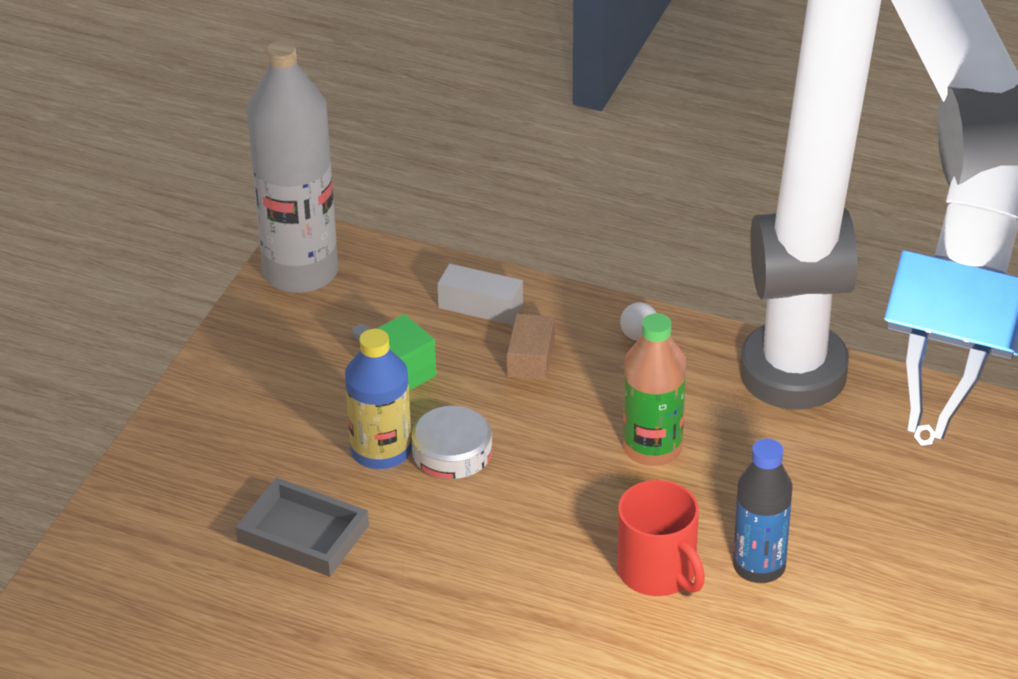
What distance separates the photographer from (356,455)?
281.5 centimetres

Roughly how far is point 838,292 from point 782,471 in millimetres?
275

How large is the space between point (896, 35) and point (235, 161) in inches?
46.05

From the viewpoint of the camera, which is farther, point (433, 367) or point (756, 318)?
point (756, 318)

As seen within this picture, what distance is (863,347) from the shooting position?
13.015 ft

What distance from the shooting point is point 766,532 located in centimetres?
263.3

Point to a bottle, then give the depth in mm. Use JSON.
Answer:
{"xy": [378, 404], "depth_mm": 2750}

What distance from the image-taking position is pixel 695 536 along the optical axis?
104.24 inches

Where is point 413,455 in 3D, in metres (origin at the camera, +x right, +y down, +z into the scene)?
(-0.102, 0.124, 2.818)

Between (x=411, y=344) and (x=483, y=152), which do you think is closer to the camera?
(x=411, y=344)

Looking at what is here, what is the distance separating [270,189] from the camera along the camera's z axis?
115.63 inches

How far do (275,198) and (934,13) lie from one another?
0.91 m

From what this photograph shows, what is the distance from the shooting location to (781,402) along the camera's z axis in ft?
9.40

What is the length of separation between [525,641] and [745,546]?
24.2 cm

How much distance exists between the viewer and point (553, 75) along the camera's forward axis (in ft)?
14.75

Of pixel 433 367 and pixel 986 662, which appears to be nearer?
pixel 986 662

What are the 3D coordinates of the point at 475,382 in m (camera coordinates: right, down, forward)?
(-0.036, 0.047, 2.913)

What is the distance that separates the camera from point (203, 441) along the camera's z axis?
112.11 inches
